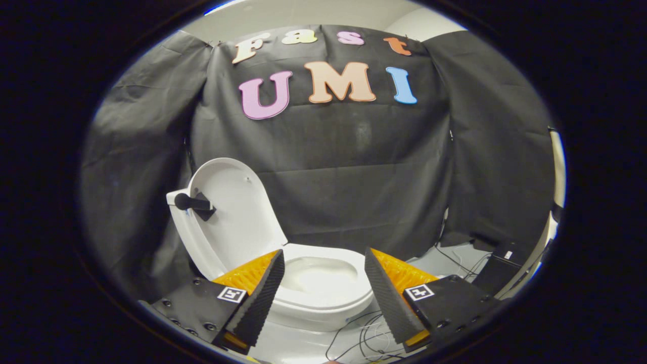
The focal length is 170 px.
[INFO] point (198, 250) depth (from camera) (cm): 33.2
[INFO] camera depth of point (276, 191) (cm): 77.5
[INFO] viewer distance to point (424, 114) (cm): 75.3
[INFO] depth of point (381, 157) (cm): 79.6
